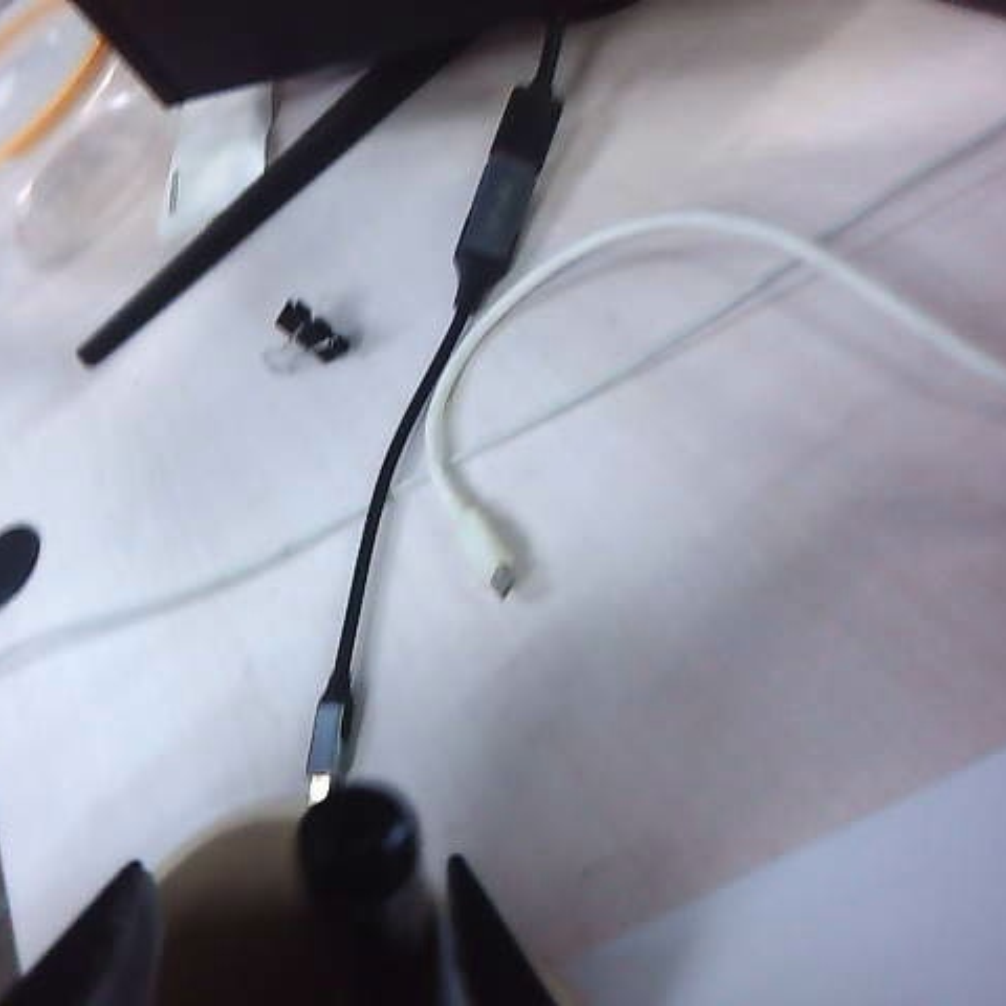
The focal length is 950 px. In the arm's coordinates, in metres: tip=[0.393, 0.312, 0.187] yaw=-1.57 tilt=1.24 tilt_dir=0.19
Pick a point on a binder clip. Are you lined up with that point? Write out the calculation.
Binder clip: at (313, 334)
Where the gripper would land if lowered vertically: below the image
Gap right in the image ≈ -0.095 m
Gap up in the image ≈ 0.237 m
Image right, in the arm's axes = (cos(yaw), sin(yaw)) = (cos(-1.57), sin(-1.57)) = (0.001, -1.000)
Image up, in the arm's axes = (-sin(yaw), cos(yaw)) = (1.000, 0.001)
Move = gap right * image right + gap up * image up = -0.095 * (0.001, -1.000) + 0.237 * (1.000, 0.001) = (0.237, 0.095) m
Goal = tip + move = (0.393, 0.312) + (0.237, 0.095) = (0.630, 0.407) m
Length of the move = sqrt(0.237^2 + 0.095^2) = 0.255 m
Lined up (within 0.02 m)? 0.255 >= 0.02, so no
